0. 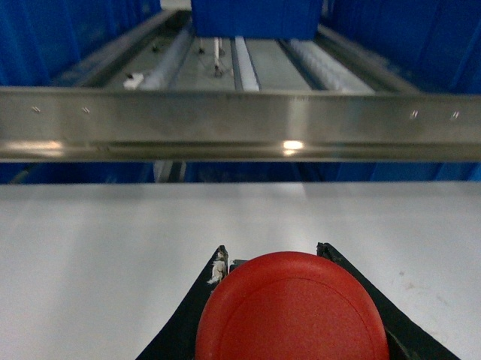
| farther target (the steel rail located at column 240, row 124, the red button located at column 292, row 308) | The steel rail |
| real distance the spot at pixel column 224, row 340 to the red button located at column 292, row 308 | 2 centimetres |
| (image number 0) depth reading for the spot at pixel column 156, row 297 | 36 centimetres |
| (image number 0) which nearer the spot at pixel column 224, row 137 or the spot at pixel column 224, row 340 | The spot at pixel column 224, row 340 |
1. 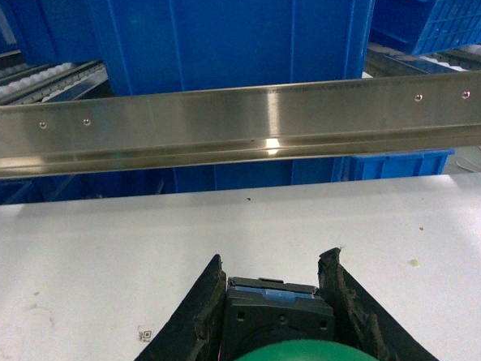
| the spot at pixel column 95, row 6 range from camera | 36 centimetres |
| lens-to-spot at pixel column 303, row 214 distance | 47 centimetres |
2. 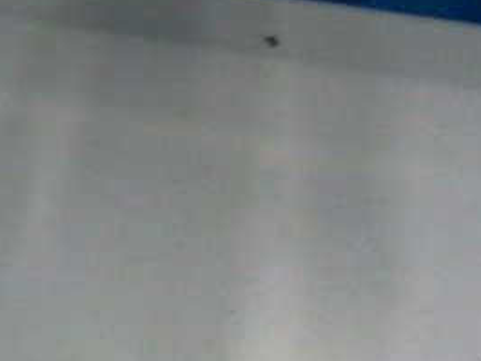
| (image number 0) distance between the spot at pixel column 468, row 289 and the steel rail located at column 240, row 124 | 36 centimetres |
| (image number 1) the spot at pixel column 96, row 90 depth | 44 centimetres |
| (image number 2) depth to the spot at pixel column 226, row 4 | 32 centimetres |
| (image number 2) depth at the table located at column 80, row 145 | 28 centimetres |
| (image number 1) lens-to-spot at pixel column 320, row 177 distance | 79 centimetres |
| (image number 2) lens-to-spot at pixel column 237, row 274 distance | 26 centimetres |
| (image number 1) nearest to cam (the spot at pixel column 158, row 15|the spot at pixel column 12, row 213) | The spot at pixel column 158, row 15 |
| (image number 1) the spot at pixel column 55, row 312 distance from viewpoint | 37 centimetres |
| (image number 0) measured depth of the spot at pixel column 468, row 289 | 39 centimetres |
